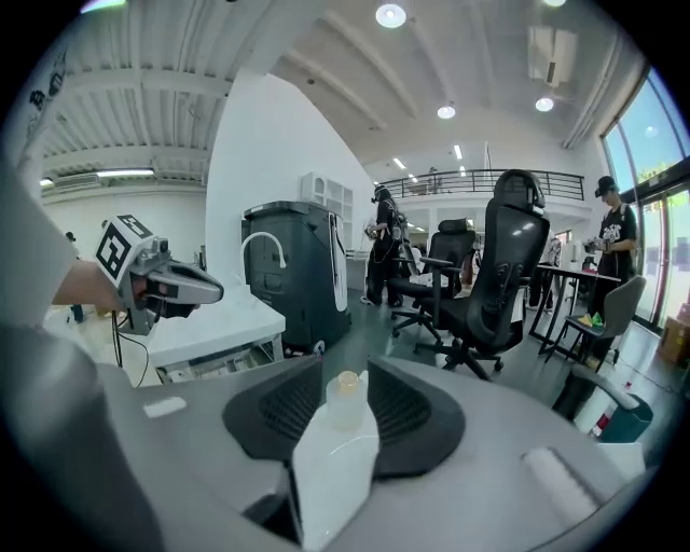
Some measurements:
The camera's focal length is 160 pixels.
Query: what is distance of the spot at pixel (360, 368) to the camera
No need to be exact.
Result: 0.99 metres
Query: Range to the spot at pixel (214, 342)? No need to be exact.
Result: 0.39 metres
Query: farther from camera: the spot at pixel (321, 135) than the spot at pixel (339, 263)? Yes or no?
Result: yes
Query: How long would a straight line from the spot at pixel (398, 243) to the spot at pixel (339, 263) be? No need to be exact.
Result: 1.05 metres
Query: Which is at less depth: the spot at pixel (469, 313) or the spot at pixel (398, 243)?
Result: the spot at pixel (469, 313)
